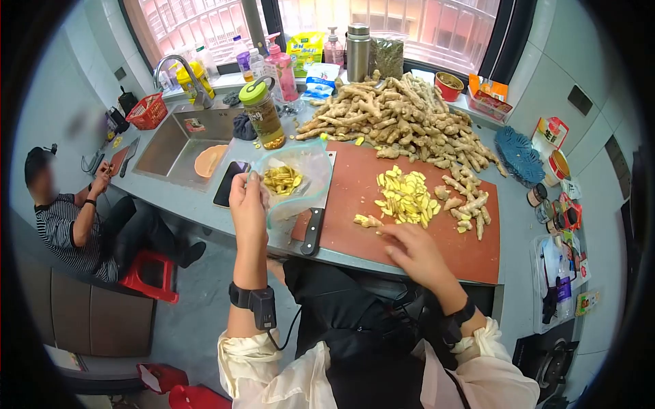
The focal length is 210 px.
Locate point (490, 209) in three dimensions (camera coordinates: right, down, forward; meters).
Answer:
(0.451, 0.028, 0.453)

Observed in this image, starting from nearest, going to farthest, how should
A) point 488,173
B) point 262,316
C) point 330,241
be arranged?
point 262,316 → point 330,241 → point 488,173

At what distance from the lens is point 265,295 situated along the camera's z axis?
0.848 ft

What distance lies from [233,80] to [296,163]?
60.8 centimetres

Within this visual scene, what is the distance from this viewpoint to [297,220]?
1.602 feet

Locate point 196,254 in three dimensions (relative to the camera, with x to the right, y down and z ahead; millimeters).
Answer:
(-919, 379, 1207)

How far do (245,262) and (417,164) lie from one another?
18.86 inches

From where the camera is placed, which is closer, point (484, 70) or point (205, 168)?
point (484, 70)

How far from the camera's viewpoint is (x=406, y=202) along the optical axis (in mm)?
467

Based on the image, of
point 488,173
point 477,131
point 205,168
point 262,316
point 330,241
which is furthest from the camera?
point 205,168

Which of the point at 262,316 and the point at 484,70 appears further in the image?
the point at 484,70

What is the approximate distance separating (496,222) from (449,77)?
56.9 centimetres

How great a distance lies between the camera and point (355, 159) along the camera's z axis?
1.816 ft

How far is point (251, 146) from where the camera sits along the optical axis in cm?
61.7

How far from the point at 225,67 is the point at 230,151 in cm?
59.4

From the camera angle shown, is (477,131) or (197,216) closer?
(197,216)

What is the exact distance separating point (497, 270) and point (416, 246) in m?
0.309

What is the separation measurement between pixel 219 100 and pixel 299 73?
395mm

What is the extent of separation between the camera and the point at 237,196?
0.997 ft

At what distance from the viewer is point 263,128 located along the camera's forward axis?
51.9 cm

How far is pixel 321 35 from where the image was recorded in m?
0.633

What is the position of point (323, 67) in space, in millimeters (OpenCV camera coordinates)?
(-19, -502, 678)

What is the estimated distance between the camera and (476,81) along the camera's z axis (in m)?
0.580
